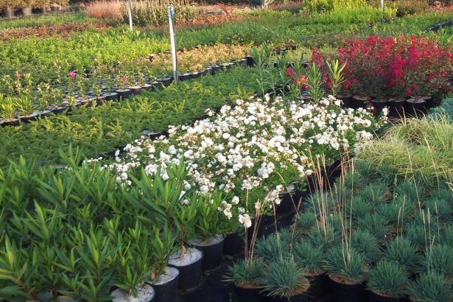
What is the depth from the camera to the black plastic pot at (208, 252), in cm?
299.6
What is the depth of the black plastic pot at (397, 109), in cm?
607.8
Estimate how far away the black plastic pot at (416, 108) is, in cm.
612.5
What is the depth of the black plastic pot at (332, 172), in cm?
438.3
